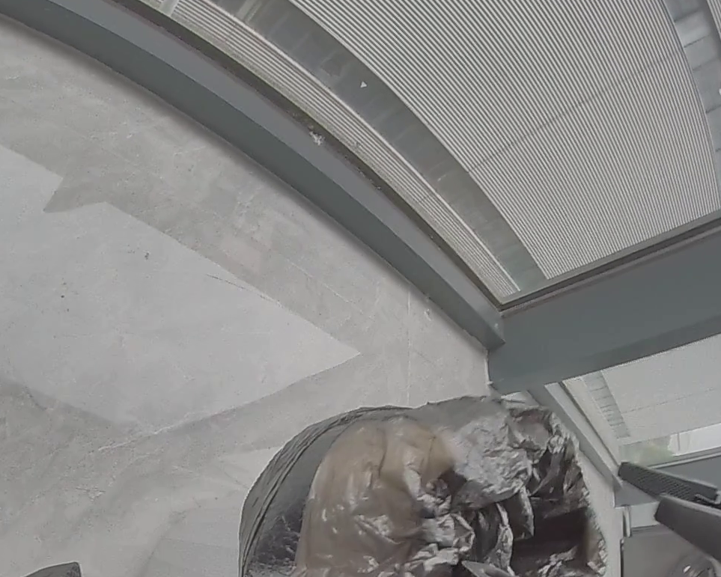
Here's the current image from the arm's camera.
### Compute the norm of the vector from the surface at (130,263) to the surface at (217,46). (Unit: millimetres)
328mm

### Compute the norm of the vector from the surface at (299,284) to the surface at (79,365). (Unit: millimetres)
259mm

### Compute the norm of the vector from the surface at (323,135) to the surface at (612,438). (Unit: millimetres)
1541mm

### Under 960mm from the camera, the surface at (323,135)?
yes

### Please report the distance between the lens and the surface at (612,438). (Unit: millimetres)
1374mm

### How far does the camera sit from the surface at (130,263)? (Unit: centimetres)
29.3cm

